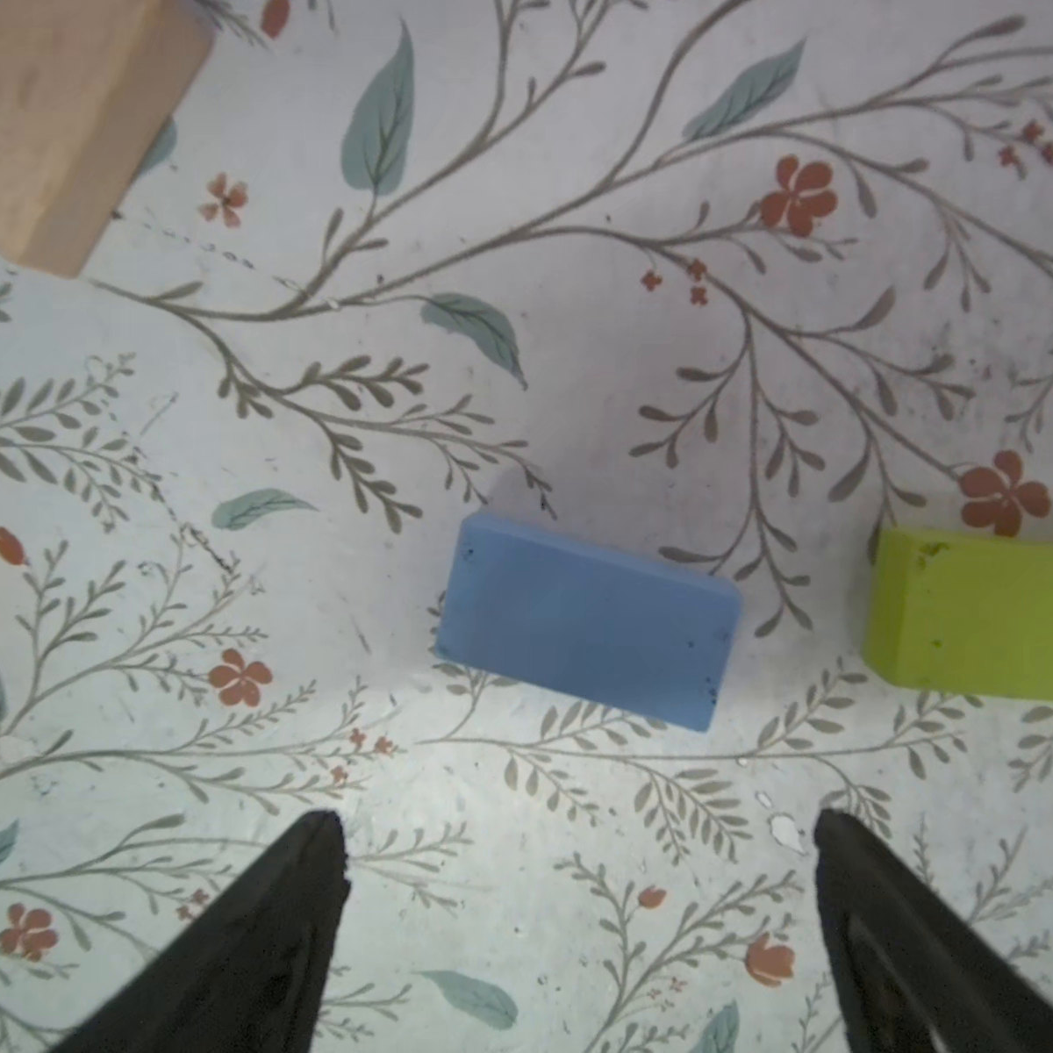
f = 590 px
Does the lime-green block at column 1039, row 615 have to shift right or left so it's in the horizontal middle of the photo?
Left
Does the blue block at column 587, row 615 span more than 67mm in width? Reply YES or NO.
NO
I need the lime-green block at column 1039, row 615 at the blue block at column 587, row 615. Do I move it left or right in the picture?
Left
